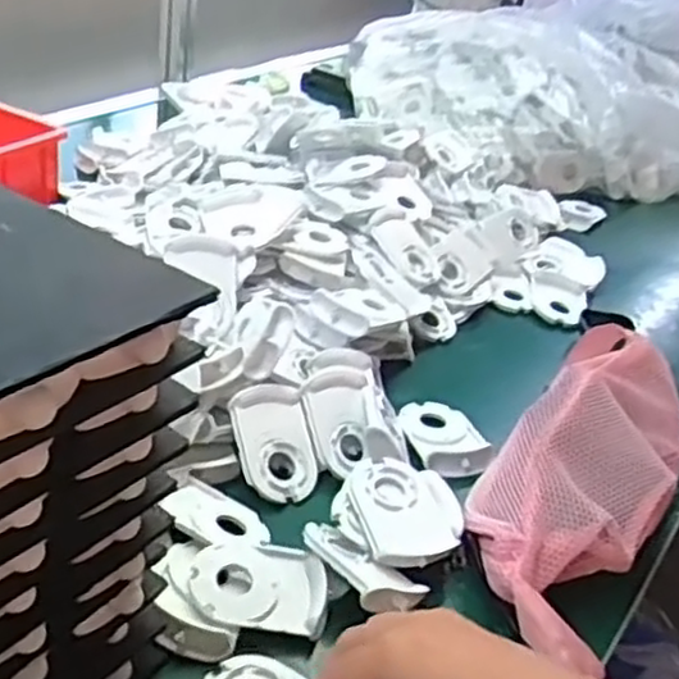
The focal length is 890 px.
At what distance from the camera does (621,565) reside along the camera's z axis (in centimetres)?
56.5

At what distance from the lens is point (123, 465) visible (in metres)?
0.376

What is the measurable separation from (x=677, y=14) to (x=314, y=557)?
4.408 feet

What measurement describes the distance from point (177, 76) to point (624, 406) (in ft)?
3.211

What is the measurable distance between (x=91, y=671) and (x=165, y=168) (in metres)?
0.660

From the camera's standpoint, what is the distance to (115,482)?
37.7cm

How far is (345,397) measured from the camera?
66.7 centimetres

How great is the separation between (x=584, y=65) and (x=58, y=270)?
103.3 cm

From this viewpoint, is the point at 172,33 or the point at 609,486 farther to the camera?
the point at 172,33

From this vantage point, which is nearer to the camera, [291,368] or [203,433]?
[203,433]

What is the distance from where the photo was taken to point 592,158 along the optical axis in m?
1.213

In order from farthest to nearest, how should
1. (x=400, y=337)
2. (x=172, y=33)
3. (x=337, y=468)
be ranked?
(x=172, y=33) > (x=400, y=337) > (x=337, y=468)

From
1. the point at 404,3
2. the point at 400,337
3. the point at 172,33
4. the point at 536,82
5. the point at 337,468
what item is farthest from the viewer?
the point at 404,3

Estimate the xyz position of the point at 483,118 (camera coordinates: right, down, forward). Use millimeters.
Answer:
(186, -287, 1197)

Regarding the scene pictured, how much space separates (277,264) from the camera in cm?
78.3

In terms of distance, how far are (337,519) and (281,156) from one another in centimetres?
50.1

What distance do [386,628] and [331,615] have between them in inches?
5.13

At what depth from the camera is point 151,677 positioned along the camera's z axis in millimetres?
481

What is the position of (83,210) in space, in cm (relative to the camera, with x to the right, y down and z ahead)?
(-23.1, -11.6, 79.5)

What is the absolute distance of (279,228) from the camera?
773 mm

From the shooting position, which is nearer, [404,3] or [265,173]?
[265,173]

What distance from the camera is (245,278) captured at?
76.0 centimetres

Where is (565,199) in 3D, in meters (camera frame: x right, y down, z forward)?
(0.301, -0.187, 1.230)
